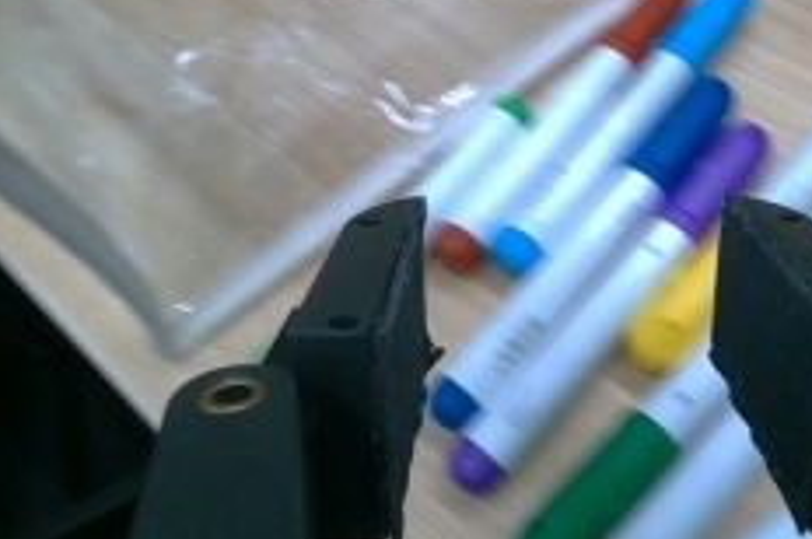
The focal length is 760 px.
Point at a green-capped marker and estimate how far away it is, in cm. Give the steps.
Location: (610, 495)
Opposite edges: (568, 481), (615, 523)
Size in pixels = √((615 - 568)² + (523 - 481)²) = 63 px
Real size ≈ 1.4 cm
Distance = focal length × real size / size in pixels = 760 × 1.4 / 63 = 16.9 cm
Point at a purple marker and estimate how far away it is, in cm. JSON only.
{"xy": [610, 309], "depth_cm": 20.3}
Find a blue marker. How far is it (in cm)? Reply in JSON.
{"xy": [593, 246], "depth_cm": 21.3}
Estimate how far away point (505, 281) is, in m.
0.223
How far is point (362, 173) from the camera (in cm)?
24.5
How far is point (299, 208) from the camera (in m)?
0.239
